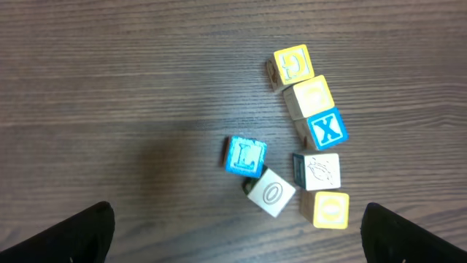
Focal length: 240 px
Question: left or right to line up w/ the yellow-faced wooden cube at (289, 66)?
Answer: right

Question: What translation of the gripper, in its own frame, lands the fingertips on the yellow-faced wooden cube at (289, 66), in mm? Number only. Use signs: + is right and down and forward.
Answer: (47, -34, 132)

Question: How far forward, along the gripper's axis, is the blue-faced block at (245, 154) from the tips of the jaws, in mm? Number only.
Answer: 95

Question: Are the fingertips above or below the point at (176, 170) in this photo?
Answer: below

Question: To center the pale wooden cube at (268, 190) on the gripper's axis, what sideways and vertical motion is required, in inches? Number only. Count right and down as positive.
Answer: (1.1, 2.2)

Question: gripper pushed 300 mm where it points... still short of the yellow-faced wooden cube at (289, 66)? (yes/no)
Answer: no

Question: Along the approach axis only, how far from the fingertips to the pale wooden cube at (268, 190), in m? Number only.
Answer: 0.083

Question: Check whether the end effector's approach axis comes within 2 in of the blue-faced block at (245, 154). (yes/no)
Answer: yes

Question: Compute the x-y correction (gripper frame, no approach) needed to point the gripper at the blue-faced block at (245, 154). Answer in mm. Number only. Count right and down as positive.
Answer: (10, 29)

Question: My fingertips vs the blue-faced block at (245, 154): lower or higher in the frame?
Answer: lower

